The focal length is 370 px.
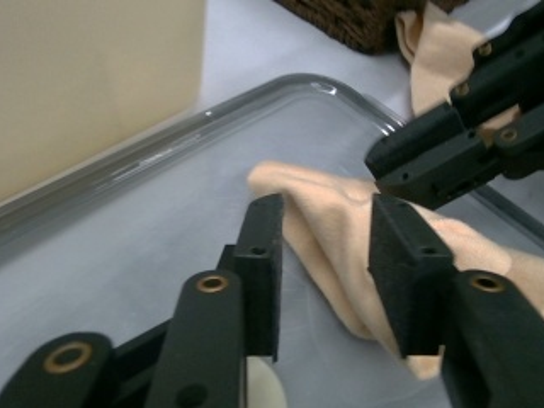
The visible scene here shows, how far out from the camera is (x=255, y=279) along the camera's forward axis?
0.070 m

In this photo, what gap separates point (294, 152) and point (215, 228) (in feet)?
0.183

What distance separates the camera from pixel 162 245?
0.138 metres

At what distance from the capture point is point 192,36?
150 millimetres

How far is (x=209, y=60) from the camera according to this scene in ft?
0.678

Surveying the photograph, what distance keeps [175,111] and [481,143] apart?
0.420 ft

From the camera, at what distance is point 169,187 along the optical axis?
15.3 centimetres

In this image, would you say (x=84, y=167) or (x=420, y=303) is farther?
(x=84, y=167)

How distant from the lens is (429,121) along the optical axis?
14.3cm

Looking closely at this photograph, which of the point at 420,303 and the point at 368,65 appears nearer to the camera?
the point at 420,303

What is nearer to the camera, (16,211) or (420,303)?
(420,303)

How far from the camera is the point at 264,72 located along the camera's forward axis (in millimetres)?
208

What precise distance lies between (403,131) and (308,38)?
0.398 feet

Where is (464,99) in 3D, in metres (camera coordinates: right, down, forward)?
(0.074, -0.040, 0.137)

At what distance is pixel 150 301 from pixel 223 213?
0.043 m

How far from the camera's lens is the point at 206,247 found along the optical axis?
14.0cm

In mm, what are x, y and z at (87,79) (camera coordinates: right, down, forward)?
(-62, -42, 126)

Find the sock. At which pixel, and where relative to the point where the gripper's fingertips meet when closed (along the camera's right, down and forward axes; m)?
[337, 247], offset (0.005, 0.006, -0.002)
